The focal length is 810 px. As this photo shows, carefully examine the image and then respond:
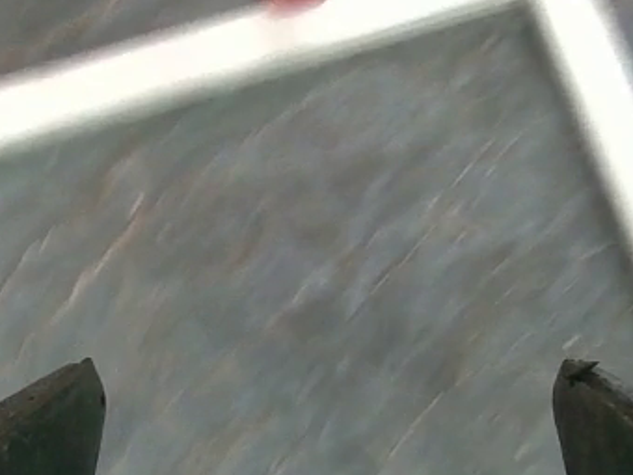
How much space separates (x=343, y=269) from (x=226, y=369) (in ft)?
0.173

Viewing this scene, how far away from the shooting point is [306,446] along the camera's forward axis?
26.2cm

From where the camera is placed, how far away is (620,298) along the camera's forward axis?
10.60 inches

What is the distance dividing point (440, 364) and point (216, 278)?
0.082 metres

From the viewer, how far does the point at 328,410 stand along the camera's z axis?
0.265 meters

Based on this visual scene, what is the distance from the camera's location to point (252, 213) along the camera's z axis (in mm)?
288

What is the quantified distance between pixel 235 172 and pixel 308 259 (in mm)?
42

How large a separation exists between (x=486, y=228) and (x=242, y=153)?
0.299 feet

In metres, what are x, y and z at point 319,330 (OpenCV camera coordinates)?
(0.001, 0.032, 0.273)

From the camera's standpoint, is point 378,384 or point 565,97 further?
point 565,97

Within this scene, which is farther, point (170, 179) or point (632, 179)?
point (170, 179)

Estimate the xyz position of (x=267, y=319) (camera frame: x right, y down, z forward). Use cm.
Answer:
(-1.7, 2.8, 27.6)

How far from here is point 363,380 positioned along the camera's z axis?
0.876ft

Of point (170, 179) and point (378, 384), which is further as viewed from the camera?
point (170, 179)

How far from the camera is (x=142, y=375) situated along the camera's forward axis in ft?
0.896

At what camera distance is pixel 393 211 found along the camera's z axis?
0.932 feet

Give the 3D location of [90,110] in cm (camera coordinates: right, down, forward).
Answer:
(-8.0, -4.5, 29.2)

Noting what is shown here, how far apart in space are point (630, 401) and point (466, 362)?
0.153 metres

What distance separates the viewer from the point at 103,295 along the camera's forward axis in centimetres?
28.3

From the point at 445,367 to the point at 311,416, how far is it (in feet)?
0.156

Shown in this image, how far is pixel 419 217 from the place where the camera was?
283mm
